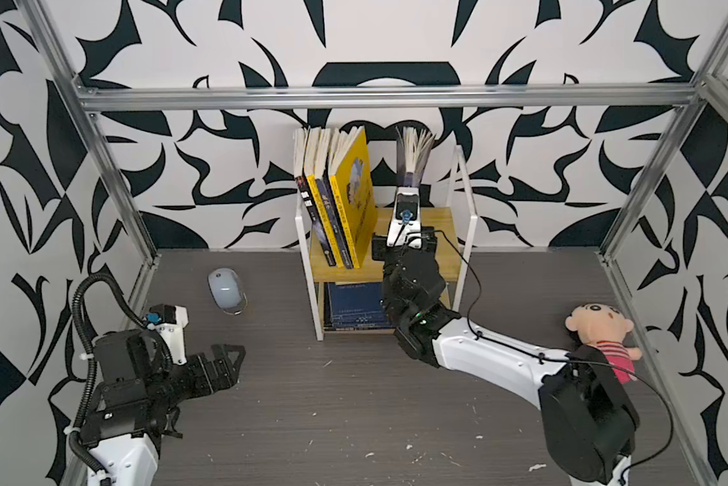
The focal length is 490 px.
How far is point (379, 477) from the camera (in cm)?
88.1
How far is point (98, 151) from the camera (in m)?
1.02
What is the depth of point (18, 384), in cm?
82.0
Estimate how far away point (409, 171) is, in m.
0.75
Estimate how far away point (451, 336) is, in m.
0.66
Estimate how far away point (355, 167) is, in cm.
84.8
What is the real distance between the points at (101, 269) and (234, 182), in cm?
35.5
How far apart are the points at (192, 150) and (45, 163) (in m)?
0.28
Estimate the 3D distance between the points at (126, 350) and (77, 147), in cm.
63.3
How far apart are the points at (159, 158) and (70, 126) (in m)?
0.17
